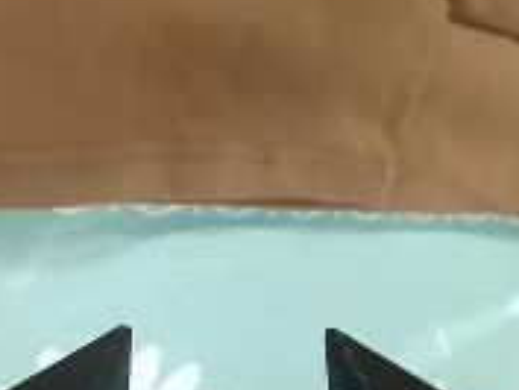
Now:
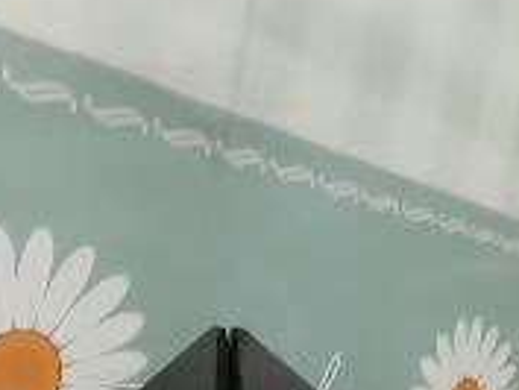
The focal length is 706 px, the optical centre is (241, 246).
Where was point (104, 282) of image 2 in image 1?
[179, 374]
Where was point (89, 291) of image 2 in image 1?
[165, 386]
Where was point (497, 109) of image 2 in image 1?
out of view
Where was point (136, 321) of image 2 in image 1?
out of view
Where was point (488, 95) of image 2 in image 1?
out of view
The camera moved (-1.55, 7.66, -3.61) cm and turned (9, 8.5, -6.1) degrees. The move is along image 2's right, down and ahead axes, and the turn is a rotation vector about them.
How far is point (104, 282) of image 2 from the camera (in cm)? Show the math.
Same point in image 1: (179, 374)
Lens distortion: small
Corrected for the turn = (179, 374) rotated by (-9, -8.5, 6.1) degrees = (46, 484)
Parallax in y = 484 − 282 = 202 px
Pixels from centre = 484 − 246 = 238 px
Depth = (focal length × move down − pixels from centre × move ahead) ÷ parallax = (706 × 7.66 − 238 × (-3.61)) ÷ 202 = (5407.96 − (-859.18)) ÷ 202 = 6267.14 ÷ 202 = 31.0 cm
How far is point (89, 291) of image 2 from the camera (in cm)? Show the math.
Same point in image 1: (165, 386)
Lens distortion: small
Corrected for the turn = (165, 386) rotated by (-9, -8.5, 6.1) degrees = (29, 497)
Parallax in y = 497 − 291 = 206 px
Pixels from centre = 497 − 246 = 251 px
Depth = (focal length × move down − pixels from centre × move ahead) ÷ parallax = (706 × 7.66 − 251 × (-3.61)) ÷ 206 = (5407.96 − (-906.11)) ÷ 206 = 6314.07 ÷ 206 = 30.7 cm
